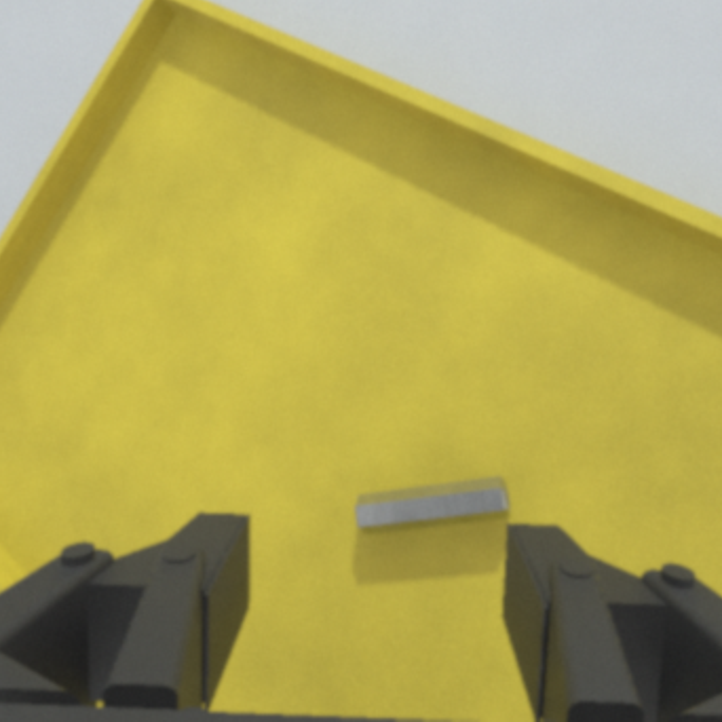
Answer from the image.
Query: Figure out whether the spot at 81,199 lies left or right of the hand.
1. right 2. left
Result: 2
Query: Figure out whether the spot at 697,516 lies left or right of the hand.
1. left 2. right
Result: 2
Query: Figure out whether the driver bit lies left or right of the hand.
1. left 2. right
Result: 2
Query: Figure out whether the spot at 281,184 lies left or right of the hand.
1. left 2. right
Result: 1
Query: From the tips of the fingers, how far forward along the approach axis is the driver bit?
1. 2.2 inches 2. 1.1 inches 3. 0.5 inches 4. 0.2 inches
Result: 2
